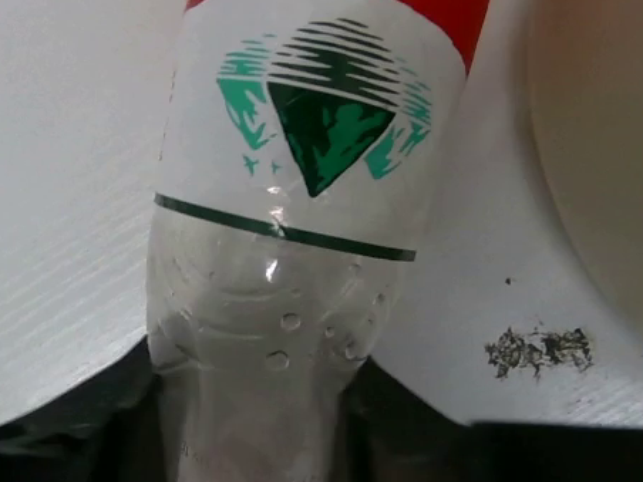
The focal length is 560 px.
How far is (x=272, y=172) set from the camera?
0.096 meters

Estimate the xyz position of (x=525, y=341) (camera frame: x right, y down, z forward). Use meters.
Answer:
(0.057, 0.028, 0.160)

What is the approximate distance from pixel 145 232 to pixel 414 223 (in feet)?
0.274

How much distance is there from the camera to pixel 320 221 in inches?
3.83

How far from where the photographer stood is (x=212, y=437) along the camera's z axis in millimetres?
103

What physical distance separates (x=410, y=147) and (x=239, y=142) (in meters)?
0.030

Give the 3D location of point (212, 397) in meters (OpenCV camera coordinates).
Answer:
(-0.020, 0.029, 0.101)

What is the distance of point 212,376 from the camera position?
0.328ft

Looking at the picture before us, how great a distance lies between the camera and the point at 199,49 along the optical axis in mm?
99

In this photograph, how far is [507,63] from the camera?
0.162 meters

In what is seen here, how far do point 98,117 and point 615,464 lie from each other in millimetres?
157

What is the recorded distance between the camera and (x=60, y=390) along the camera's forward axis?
0.507 ft

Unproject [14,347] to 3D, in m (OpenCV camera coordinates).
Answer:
(-0.089, 0.031, 0.155)

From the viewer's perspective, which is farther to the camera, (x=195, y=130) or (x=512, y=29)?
(x=512, y=29)

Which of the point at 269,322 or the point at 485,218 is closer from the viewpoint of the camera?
the point at 269,322

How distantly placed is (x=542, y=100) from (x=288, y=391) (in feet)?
0.343

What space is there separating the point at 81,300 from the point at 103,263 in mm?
12

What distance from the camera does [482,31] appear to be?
162mm

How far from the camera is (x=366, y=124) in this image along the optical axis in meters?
0.096

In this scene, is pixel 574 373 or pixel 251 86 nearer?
pixel 251 86

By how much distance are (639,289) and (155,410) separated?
0.129 metres
